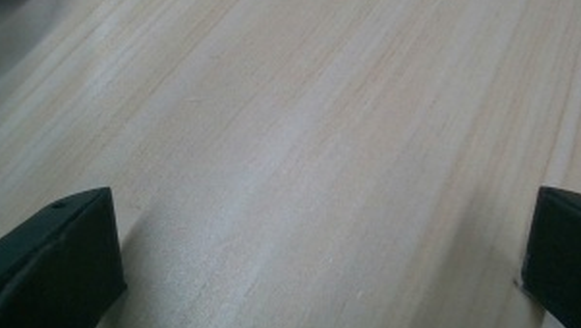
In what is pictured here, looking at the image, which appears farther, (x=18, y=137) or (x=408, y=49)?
(x=408, y=49)

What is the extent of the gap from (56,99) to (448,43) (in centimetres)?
11.9

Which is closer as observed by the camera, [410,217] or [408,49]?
[410,217]

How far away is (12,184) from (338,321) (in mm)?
88

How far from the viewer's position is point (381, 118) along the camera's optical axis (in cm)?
11.9

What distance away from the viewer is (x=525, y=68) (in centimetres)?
12.9

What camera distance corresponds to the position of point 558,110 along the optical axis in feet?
0.401

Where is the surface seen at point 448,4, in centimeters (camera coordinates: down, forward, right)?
(-5.3, 14.2, 5.3)

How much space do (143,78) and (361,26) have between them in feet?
0.229

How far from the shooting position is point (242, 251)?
0.099m

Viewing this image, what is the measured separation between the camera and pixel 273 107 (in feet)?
0.391

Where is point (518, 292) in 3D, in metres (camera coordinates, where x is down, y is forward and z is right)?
(0.030, 0.097, 0.053)

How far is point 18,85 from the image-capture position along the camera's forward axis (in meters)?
0.120

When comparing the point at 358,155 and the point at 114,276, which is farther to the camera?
the point at 358,155

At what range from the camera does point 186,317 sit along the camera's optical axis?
0.092 metres

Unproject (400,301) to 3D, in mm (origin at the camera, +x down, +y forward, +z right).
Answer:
(32, 95, 25)

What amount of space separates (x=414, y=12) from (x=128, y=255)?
0.114m

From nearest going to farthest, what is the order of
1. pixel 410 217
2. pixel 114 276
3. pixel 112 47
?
pixel 114 276 < pixel 410 217 < pixel 112 47

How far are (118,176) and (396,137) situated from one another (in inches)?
2.94

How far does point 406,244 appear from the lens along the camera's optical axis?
0.334 ft

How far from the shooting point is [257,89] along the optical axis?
4.80 inches

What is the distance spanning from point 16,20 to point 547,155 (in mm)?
164

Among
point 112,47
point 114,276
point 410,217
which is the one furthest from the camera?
point 112,47
